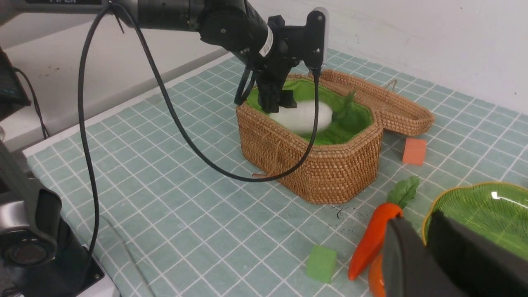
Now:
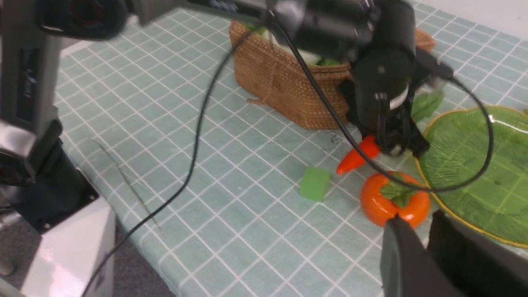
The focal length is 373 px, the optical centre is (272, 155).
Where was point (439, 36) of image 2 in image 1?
[439, 110]
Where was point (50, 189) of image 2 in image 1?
[56, 271]
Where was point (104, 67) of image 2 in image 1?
[116, 141]
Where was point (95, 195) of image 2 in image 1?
[101, 274]
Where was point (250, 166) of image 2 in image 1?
[255, 243]
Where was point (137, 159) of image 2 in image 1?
[143, 236]
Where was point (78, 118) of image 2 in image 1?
[88, 192]
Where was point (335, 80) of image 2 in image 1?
[337, 158]
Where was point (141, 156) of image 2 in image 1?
[148, 232]
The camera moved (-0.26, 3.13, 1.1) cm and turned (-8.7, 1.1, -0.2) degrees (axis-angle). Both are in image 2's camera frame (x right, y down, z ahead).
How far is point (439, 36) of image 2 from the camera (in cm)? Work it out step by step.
Same point in image 1: (439, 110)
Lens distortion: small
With the camera's turn undone = (439, 110) rotated by (8.7, -1.1, 0.2) degrees = (436, 52)
Shift in y = 52 − 36 = 16 px
Pixels from centre = 52 − 155 = -103 px
Depth = (focal length × move down − pixels from centre × move ahead) ÷ shift = (373 × 3.13 − (-103) × 1.1) ÷ 16 = (1167.49 − (-113.3)) ÷ 16 = 1280.79 ÷ 16 = 80.0 cm
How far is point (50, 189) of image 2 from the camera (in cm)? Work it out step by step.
Same point in image 1: (56, 271)
Lens distortion: small
With the camera's turn undone = (56, 271) rotated by (8.7, -1.1, 0.2) degrees = (54, 211)
Shift in y = 211 − 189 = 22 px
Pixels from centre = 211 − 155 = 56 px
Depth = (focal length × move down − pixels from centre × move ahead) ÷ shift = (373 × 3.13 − 56 × 1.1) ÷ 22 = (1167.49 − 61.6) ÷ 22 = 1105.89 ÷ 22 = 50.3 cm
